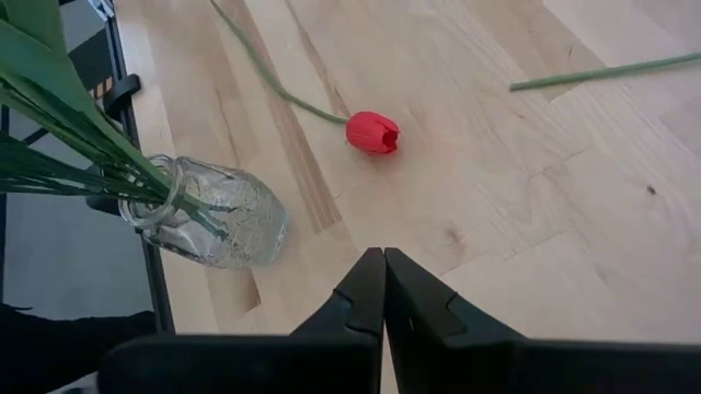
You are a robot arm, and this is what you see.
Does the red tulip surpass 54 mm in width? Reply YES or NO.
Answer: NO
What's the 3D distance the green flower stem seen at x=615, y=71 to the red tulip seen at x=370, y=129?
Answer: They're about 189 mm apart.
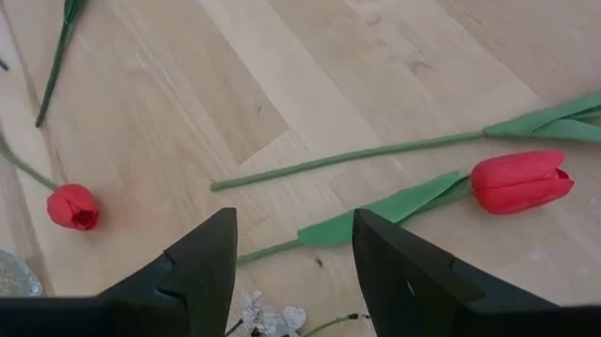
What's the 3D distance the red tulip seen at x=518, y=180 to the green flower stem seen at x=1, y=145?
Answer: They're about 436 mm apart.
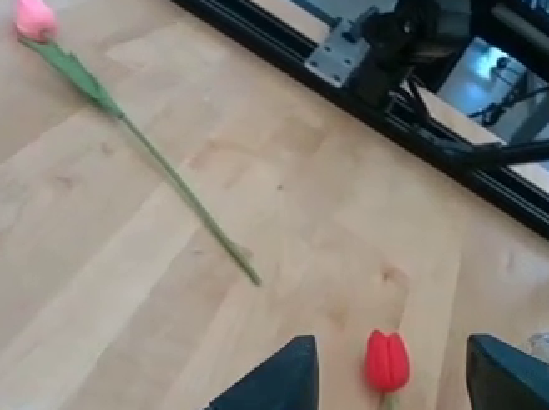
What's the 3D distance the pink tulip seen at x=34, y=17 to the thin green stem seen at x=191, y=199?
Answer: They're about 216 mm apart.
